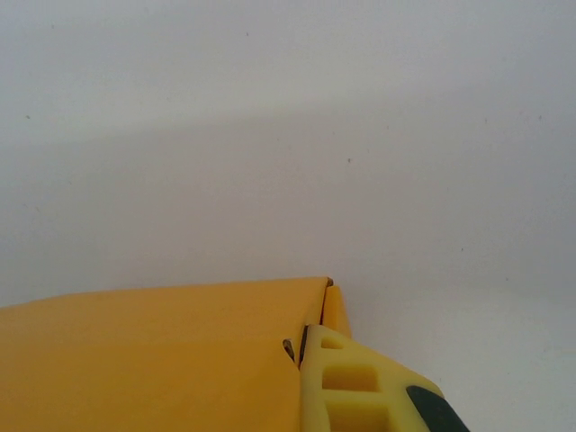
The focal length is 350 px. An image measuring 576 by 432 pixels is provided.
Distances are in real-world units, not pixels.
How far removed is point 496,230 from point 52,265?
0.809ft

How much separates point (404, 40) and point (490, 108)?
0.203ft

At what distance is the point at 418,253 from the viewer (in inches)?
6.70

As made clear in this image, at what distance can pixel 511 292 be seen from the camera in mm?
158

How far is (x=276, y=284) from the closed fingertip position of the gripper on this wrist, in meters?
0.084

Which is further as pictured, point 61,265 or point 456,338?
point 61,265

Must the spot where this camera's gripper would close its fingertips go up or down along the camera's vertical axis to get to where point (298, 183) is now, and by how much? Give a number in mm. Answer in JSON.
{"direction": "up", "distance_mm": 53}

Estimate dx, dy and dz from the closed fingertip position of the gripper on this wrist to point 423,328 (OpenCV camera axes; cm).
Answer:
(6.1, 1.7, 6.8)

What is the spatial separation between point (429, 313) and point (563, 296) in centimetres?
5.7

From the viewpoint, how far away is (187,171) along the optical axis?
0.678ft

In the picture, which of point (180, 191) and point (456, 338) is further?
point (180, 191)

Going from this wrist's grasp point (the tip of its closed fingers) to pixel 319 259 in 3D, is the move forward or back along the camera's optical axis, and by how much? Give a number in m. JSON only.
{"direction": "forward", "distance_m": 0.085}

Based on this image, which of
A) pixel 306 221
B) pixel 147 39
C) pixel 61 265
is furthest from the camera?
pixel 147 39

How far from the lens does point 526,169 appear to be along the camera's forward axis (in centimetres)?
16.9

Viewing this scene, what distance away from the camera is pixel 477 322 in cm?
15.8

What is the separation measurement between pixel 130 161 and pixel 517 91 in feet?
0.727

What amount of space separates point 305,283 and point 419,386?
112 millimetres

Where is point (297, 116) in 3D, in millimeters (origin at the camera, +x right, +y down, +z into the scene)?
(4, -57, 201)

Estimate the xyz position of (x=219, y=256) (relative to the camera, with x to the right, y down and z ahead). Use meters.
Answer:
(-0.038, 0.022, 0.190)

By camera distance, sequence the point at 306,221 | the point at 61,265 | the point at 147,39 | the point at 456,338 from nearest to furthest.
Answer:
the point at 456,338, the point at 306,221, the point at 61,265, the point at 147,39

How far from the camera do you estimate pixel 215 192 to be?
200 mm

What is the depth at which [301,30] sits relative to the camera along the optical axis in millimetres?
214

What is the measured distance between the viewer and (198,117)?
0.703ft

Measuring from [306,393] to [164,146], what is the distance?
0.615 ft

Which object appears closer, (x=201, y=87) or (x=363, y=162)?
(x=363, y=162)

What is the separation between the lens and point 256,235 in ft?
0.620

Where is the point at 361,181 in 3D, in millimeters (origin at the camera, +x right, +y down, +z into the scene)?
(37, -18, 184)
